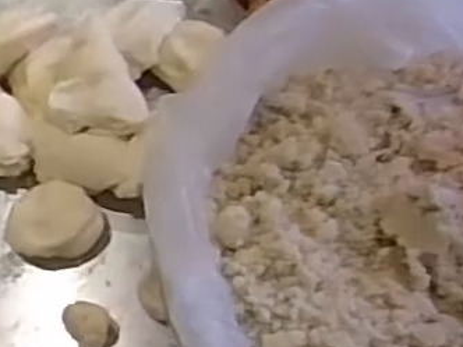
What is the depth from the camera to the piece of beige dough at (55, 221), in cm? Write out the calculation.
Edges: (5, 223), (107, 223)
Real span across the view ~ 6.2 cm
Span in the image = 107 - 5 = 102 px
Focal length ~ 840 px
Depth = focal length * real span / span in the image = 840 * 6.2 / 102 = 51.1 cm
